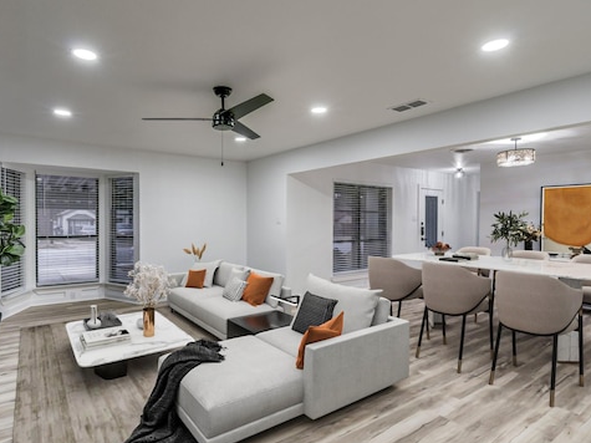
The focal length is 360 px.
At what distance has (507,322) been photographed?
3.27 m

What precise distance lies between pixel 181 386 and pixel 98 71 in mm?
2465

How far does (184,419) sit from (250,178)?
17.3 ft

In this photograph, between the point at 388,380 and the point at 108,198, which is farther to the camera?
the point at 108,198

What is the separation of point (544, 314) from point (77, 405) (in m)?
3.74

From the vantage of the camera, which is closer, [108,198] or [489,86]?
[489,86]

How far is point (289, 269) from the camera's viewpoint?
6.26 metres

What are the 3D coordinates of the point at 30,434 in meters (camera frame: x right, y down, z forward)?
(-1.77, 1.43, 2.21)

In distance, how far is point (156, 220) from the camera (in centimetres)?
597

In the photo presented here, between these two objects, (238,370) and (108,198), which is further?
(108,198)

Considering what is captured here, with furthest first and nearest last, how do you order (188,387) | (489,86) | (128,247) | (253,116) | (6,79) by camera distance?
(128,247), (253,116), (489,86), (6,79), (188,387)

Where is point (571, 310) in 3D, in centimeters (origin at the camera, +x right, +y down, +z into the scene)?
(215, 70, 304)

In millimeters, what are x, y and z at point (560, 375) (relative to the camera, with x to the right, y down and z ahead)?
(2360, 1384, 3454)

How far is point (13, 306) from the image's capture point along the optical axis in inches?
193

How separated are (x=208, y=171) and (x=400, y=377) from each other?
16.1ft

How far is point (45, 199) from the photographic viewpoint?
18.1 feet

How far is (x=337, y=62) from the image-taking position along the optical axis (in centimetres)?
278

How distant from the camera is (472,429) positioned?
253cm

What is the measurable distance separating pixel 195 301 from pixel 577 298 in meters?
3.80

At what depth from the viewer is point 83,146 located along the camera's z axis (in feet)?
17.3

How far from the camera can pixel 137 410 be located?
257 centimetres

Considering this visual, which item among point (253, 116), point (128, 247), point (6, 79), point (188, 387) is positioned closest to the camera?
point (188, 387)

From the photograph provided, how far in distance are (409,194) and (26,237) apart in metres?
7.49
